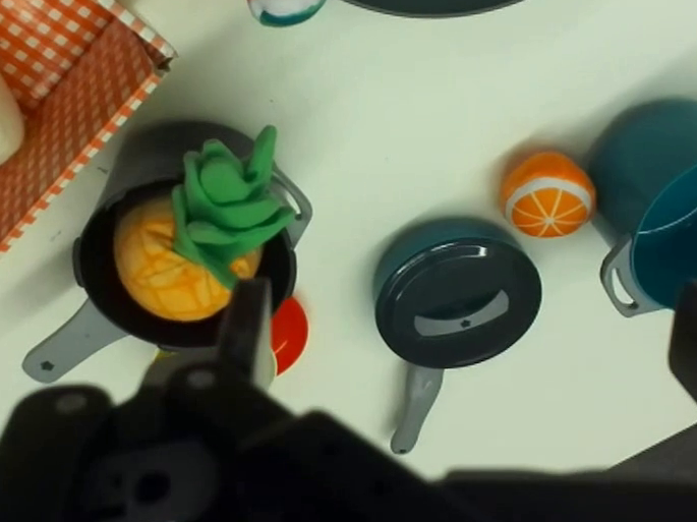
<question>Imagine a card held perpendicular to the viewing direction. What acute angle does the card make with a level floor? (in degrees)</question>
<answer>~37 degrees</answer>
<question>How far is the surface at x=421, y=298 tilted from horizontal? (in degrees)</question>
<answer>~4 degrees</answer>
